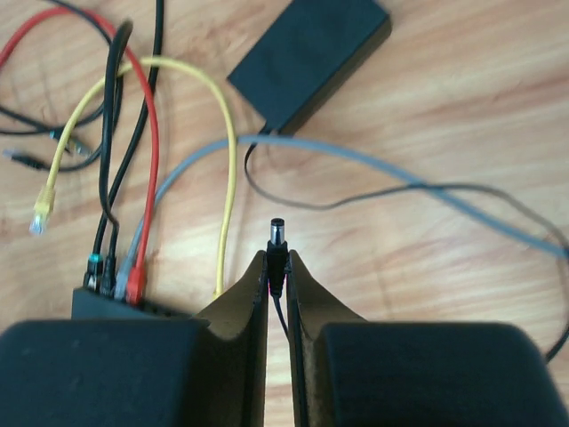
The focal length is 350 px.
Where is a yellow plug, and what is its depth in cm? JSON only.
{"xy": [44, 204], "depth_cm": 31.1}
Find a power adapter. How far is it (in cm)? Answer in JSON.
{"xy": [318, 40], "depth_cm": 22.4}
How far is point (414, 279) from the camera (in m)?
0.26
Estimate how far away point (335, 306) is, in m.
0.09
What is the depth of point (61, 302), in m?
0.36
